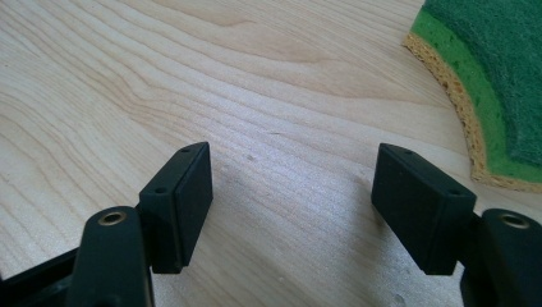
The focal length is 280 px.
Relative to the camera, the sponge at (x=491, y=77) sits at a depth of 107 millimetres.
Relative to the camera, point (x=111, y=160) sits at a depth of 114 millimetres.
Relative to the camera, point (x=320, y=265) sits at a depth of 96 millimetres.
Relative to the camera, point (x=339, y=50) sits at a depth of 145 millimetres.
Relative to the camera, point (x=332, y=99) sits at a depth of 130 millimetres.
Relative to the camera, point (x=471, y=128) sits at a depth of 117 millimetres.
